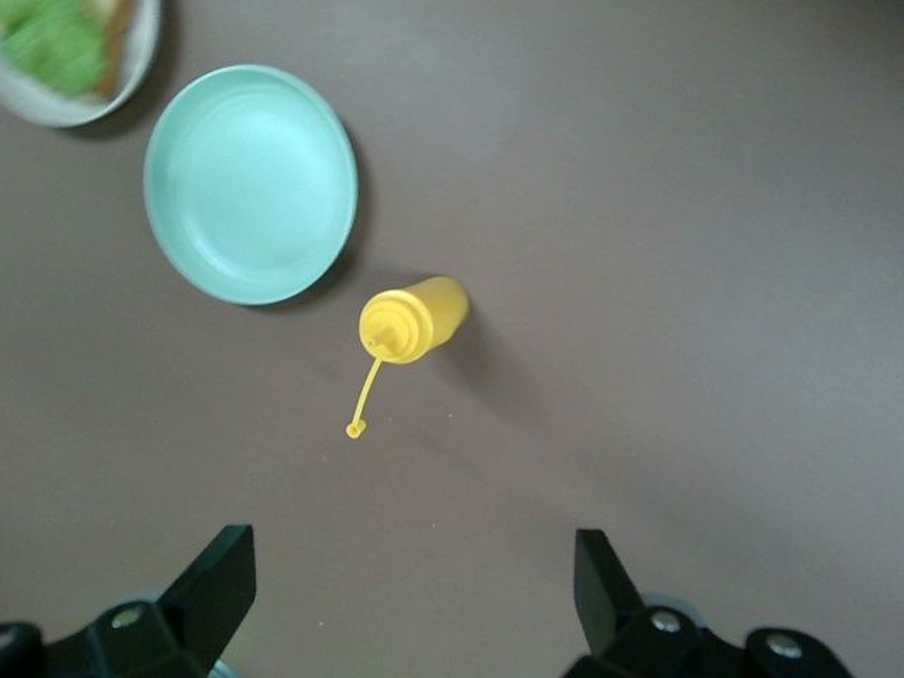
In the gripper's frame, the mint-green plate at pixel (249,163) sits relative to its pointing line, up or down, at one hundred eighty millimetres up.
In the gripper's frame, the yellow bottle sits relative to its pointing line, up or down, at fifty-three millimetres up.
The axial distance from the jaws to the mint-green plate is three hundred forty-three millimetres.
Aligning the TCP with the mint-green plate requires a shift to the left.
To grasp the yellow bottle, the jaws have to slide left.
